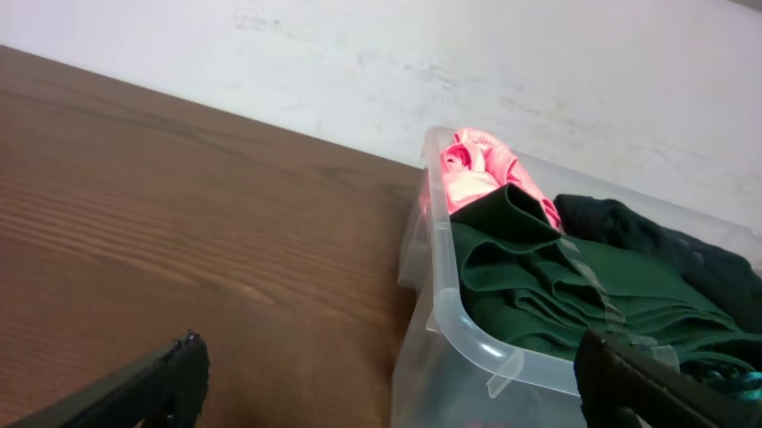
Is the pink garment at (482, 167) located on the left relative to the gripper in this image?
no
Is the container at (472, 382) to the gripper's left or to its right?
right
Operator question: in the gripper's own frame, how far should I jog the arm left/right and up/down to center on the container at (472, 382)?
3.9 cm right / 6.6 cm down
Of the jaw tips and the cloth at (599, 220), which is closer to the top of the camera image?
the cloth at (599, 220)
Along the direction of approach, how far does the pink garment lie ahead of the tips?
approximately 25.9 cm
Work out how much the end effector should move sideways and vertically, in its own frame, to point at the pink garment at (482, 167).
8.9 cm right / 4.1 cm down
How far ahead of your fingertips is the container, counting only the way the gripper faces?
approximately 4.7 cm
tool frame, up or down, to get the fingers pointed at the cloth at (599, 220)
down
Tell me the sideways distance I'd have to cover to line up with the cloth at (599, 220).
18.0 cm right
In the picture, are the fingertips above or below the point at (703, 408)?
above
